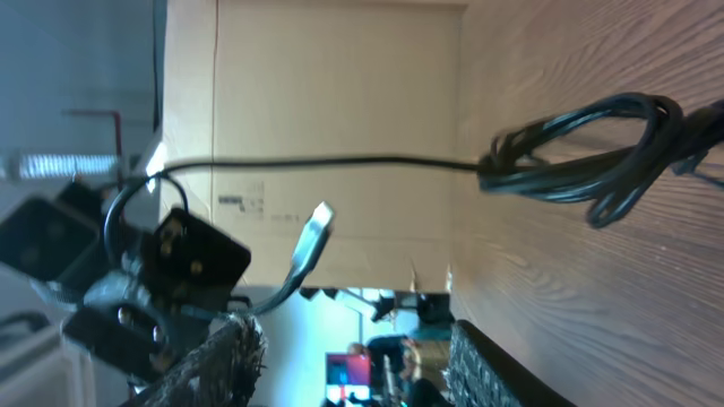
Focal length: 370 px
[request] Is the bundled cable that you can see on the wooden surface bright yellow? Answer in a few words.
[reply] No, it's black.
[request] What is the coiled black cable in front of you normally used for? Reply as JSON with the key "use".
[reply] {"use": "carrying electrical power or signals between devices"}
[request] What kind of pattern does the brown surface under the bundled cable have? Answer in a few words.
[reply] A wood grain pattern
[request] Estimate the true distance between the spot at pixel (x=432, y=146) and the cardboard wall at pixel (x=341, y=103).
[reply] about 280 mm
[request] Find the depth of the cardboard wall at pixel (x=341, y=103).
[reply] about 1018 mm
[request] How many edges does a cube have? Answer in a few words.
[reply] Twelve edges
